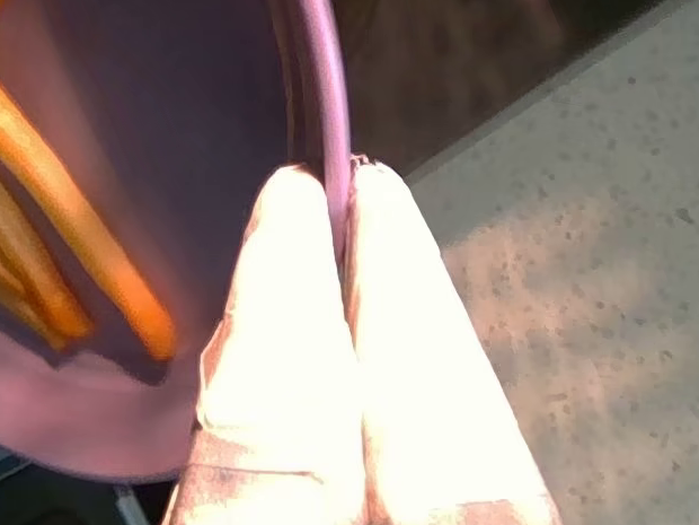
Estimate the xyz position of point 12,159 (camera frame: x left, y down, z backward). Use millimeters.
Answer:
(73, -22, -150)

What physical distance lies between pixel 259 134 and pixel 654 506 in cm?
17.6

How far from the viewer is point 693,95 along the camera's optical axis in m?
0.20

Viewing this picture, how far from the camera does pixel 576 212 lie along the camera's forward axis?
22.2cm

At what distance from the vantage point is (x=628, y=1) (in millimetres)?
207

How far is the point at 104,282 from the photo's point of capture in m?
0.16

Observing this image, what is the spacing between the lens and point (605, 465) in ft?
0.78

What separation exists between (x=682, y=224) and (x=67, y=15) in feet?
0.56

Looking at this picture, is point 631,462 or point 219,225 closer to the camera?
point 219,225

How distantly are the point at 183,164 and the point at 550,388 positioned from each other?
0.14 m

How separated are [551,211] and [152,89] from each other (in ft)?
0.42

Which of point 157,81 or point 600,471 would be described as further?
point 600,471

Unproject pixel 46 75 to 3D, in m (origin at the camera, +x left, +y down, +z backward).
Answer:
(0.070, -0.043, -0.159)

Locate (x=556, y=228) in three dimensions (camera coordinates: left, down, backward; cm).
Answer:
(-6.1, -1.0, -22.5)

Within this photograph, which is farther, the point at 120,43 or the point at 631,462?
the point at 631,462

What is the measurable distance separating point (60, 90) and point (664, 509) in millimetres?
211

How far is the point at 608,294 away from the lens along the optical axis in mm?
225

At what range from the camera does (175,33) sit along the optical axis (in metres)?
0.14

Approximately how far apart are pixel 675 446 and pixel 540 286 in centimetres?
6.0

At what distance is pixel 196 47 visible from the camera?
0.459 ft

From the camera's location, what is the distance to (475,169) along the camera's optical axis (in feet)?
0.76
